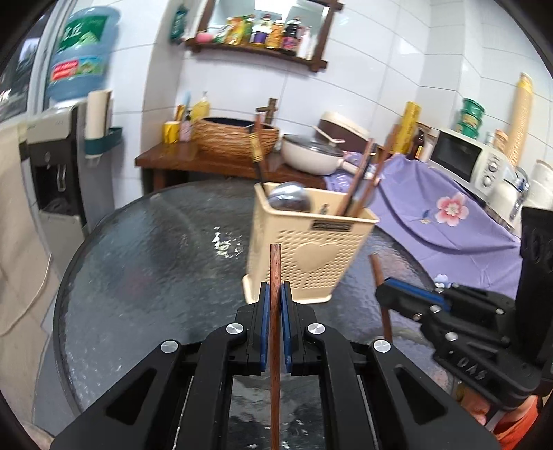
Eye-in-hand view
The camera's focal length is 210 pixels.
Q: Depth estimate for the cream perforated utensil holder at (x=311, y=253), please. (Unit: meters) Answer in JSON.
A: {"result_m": 0.242}
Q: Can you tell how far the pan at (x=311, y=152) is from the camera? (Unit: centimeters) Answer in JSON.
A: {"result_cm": 77.7}
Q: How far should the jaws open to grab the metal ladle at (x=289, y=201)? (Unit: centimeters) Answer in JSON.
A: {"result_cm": 2.9}
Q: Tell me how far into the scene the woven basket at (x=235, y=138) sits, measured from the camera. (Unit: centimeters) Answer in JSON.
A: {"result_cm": 72.8}
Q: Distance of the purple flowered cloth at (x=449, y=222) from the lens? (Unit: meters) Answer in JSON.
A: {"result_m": 0.645}
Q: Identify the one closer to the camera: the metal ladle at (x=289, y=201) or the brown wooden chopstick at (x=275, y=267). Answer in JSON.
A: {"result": "brown wooden chopstick"}
